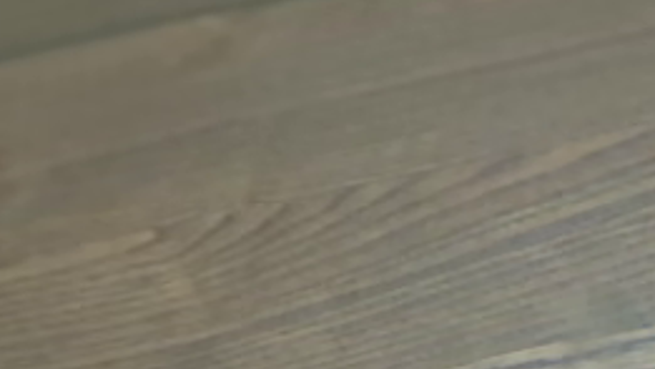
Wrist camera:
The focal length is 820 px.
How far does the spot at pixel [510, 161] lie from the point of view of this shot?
0.395 meters
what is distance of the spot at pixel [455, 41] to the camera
0.504 meters
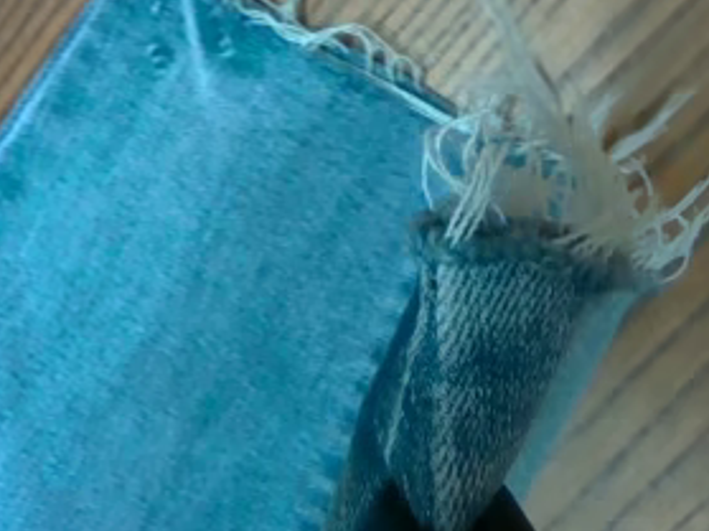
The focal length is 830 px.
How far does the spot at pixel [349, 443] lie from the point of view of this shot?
0.197 meters
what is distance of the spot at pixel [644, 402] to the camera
0.178 meters
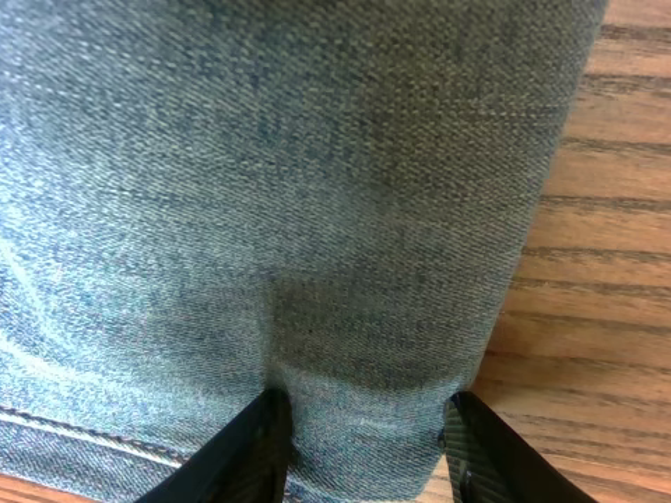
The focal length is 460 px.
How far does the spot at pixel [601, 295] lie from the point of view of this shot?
0.081 meters
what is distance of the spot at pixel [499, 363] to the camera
0.090 meters
